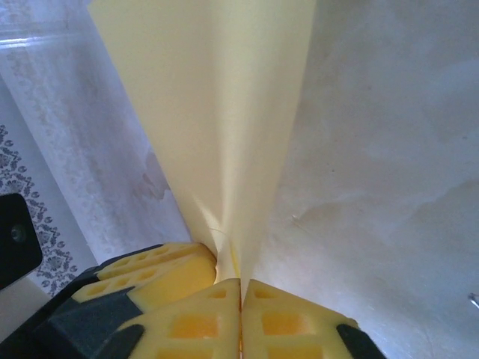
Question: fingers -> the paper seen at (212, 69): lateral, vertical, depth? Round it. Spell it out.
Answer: one centimetre left; six centimetres up; four centimetres forward

